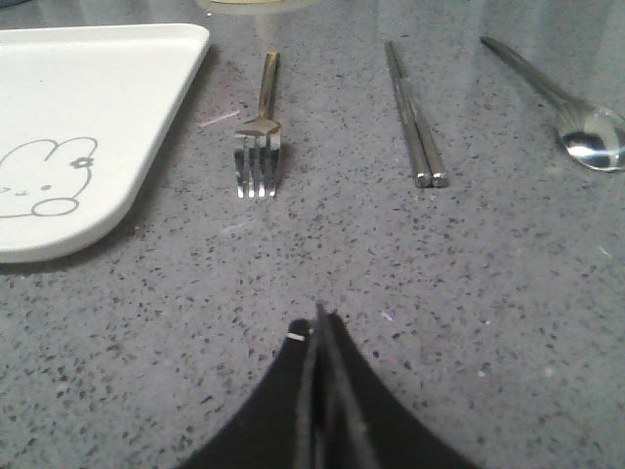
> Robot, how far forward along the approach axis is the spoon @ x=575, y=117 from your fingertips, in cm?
Still 15.6 centimeters.
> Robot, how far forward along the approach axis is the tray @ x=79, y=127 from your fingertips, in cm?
Still 18.2 centimeters.
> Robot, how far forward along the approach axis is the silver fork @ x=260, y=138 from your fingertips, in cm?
Still 12.7 centimeters.
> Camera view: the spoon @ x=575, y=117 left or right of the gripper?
Going by the photo, right.
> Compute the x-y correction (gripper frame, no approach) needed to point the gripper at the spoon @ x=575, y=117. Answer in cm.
To line the gripper up with the spoon @ x=575, y=117 in its own frame, it should move 13.3 centimeters to the right and 3.4 centimeters up.
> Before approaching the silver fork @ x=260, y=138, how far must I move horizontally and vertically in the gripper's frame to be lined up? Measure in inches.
Move 1.1 inches to the left and 1.1 inches up.
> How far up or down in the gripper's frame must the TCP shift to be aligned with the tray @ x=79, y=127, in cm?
In the tool frame, the vertical correction needed to align with the tray @ x=79, y=127 is 2.4 centimeters up.
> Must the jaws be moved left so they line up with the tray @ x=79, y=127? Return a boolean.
true
